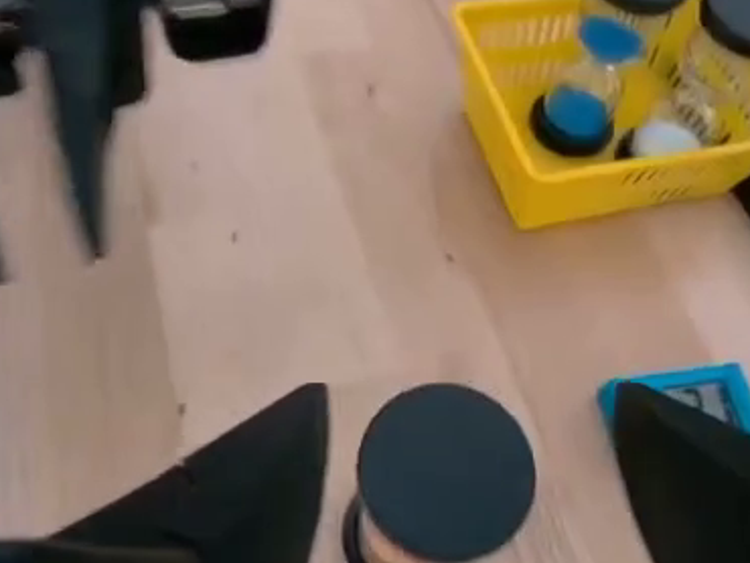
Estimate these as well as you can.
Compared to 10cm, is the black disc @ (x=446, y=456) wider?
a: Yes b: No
b
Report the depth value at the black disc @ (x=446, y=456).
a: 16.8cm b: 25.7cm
a
